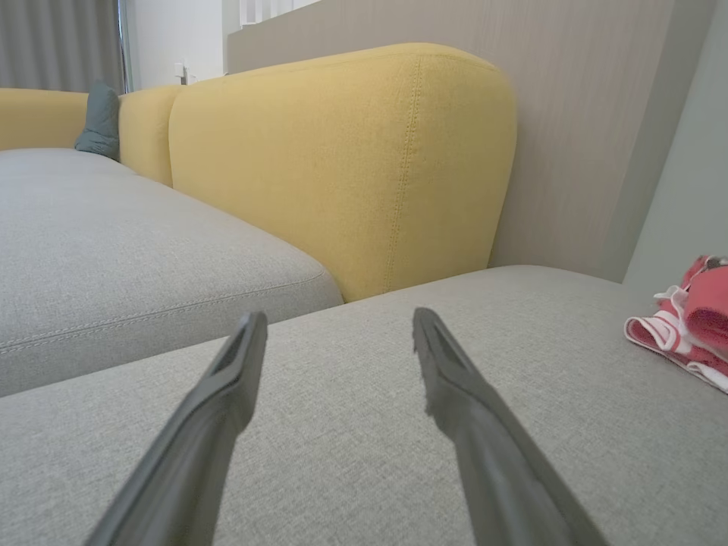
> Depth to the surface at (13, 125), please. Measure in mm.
roughly 1861 mm
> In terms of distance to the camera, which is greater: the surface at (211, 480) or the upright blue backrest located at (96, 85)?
can't see any upright blue backrest
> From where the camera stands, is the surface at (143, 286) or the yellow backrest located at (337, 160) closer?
the surface at (143, 286)
